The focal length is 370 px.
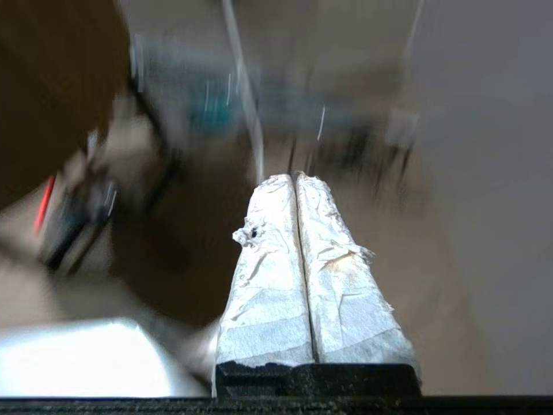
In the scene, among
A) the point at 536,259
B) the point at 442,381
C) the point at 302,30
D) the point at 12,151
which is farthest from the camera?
the point at 302,30

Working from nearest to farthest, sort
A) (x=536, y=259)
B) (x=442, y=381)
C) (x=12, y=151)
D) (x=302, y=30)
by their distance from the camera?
(x=12, y=151) → (x=536, y=259) → (x=442, y=381) → (x=302, y=30)

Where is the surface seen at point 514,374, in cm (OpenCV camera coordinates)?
(31.2, 22.0, 49.1)

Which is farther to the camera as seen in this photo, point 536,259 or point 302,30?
point 302,30

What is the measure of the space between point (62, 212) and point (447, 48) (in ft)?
2.750

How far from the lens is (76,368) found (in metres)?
0.453

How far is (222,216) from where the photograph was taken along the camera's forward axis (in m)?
0.829

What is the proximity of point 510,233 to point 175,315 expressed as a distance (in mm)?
588

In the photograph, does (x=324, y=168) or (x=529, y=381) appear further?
(x=324, y=168)

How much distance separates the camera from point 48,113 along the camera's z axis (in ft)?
1.054

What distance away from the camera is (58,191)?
0.861 meters

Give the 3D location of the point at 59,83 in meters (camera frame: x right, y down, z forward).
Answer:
(-0.193, -0.110, 0.317)

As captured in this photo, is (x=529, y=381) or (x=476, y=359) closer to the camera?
(x=529, y=381)

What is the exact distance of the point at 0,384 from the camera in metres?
0.447

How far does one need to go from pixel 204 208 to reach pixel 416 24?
571mm

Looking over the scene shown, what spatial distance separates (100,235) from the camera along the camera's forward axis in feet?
2.681

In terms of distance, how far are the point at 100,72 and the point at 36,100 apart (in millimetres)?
81

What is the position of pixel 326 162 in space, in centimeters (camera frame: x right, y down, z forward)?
(10.4, -9.4, 78.9)

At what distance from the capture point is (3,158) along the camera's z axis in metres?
0.310

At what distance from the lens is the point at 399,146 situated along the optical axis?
780 millimetres

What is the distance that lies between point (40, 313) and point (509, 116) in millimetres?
882

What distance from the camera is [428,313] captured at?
2.044 ft

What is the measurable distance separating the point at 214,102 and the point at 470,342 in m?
0.644
